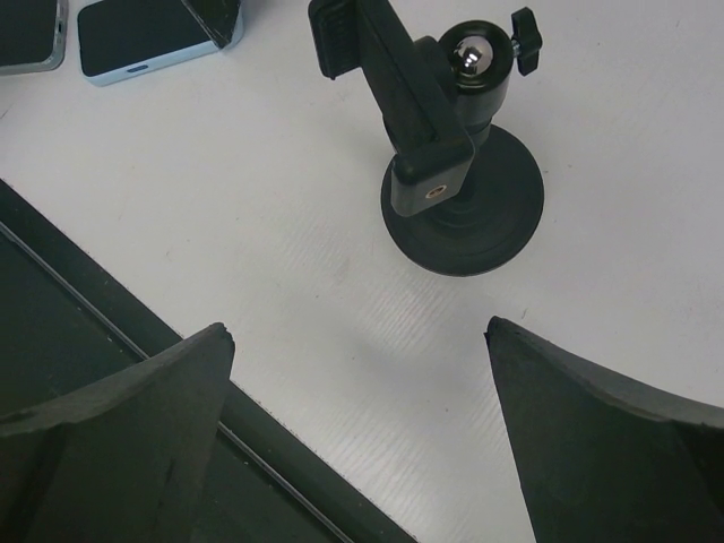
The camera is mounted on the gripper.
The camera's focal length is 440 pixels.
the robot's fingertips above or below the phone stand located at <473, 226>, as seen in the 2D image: Below.
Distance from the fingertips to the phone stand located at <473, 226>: 7.1 in.
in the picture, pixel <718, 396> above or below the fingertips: Below.
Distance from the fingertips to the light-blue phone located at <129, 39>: 14.8 in.
